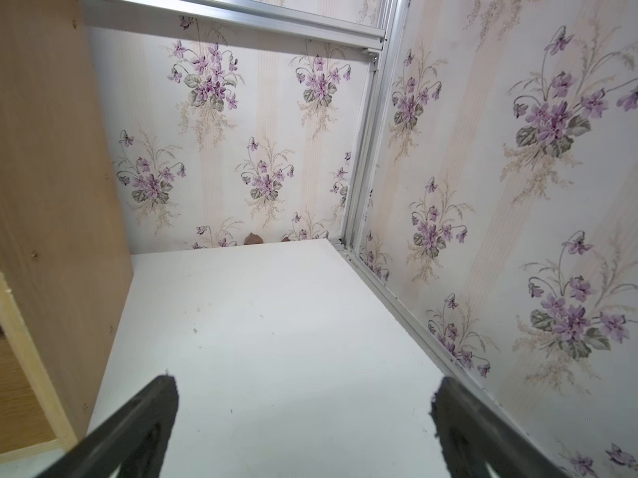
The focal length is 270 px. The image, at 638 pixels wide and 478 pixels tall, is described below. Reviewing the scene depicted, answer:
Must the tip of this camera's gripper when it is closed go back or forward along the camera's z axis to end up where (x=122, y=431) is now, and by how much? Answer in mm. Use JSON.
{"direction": "back", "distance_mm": 25}

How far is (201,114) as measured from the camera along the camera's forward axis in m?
0.469

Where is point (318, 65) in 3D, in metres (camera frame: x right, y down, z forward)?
(-0.002, -0.311, 0.516)

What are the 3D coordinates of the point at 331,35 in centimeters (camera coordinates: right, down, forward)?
(2.1, -33.4, 47.3)

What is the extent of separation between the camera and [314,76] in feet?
1.711

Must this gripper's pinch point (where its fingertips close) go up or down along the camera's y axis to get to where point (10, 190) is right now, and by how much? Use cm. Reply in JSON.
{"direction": "up", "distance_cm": 7.9}

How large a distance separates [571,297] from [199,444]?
1.381 ft

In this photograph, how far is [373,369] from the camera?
0.351 meters

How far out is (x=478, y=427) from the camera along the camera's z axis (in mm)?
73

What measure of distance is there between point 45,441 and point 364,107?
0.656m

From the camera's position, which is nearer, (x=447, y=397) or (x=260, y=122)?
(x=447, y=397)

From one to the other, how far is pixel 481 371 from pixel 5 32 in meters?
0.605

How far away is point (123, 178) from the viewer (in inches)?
17.93

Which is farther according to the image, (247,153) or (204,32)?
(247,153)

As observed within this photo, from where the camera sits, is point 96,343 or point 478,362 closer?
point 96,343

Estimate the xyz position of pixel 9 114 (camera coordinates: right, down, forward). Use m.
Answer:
(-0.200, -0.075, 0.157)

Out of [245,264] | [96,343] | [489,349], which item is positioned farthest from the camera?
[245,264]

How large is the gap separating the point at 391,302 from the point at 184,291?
0.398 m

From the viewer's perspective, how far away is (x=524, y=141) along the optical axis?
358 millimetres

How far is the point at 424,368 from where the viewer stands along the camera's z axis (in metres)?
0.365

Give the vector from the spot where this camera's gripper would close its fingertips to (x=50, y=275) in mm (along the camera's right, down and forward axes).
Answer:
(-199, -24, 95)

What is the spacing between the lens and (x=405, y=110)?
530 millimetres

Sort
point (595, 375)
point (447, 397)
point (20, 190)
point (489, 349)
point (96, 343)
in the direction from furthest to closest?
point (489, 349) → point (595, 375) → point (96, 343) → point (20, 190) → point (447, 397)

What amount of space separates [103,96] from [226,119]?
0.193 meters

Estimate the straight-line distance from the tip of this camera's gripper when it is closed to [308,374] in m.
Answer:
0.255

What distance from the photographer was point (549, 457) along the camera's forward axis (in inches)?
13.74

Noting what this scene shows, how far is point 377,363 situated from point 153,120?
1.658ft
